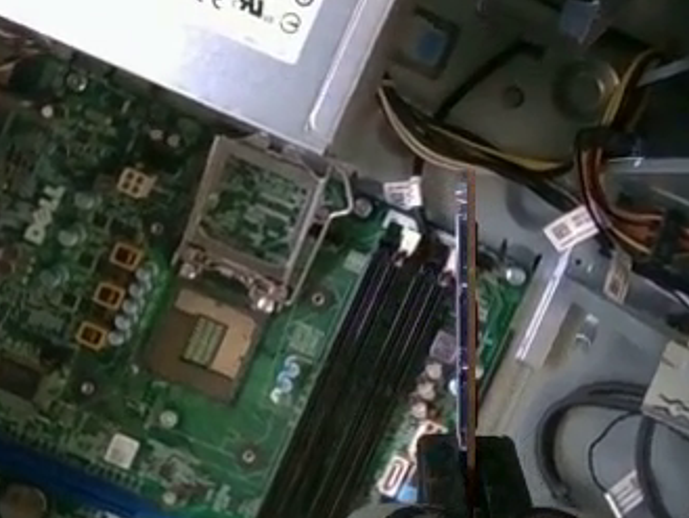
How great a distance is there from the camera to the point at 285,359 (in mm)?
365

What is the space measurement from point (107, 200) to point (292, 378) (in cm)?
10.9

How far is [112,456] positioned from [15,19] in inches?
8.55

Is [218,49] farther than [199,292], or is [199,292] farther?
[199,292]

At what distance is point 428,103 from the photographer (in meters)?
0.357

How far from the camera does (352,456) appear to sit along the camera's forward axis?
1.189 ft

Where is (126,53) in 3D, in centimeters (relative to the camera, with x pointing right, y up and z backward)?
(-5.5, 5.2, -21.2)

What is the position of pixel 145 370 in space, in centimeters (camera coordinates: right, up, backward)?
(-8.4, -4.7, -36.5)

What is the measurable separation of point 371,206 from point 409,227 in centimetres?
1.9

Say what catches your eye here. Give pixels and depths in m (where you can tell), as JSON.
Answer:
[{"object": "ram", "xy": [468, 324]}, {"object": "processor socket", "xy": [208, 332], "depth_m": 0.364}]

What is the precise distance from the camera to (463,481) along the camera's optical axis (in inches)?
5.69

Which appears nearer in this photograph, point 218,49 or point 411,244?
point 218,49

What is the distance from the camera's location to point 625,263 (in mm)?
328

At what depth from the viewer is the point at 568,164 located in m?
0.339

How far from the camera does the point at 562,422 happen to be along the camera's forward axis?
37.5 cm

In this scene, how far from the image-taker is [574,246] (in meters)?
0.356

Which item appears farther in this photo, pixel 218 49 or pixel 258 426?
pixel 258 426

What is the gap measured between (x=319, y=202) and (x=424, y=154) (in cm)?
5.0
